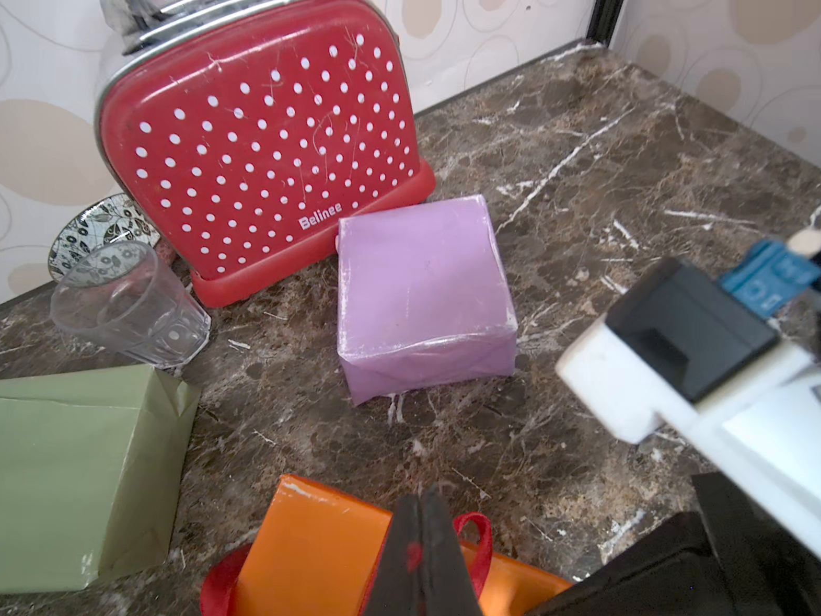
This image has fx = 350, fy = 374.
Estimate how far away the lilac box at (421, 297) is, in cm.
26.1
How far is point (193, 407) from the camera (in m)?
0.31
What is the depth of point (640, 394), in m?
0.10
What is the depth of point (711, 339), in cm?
8.8
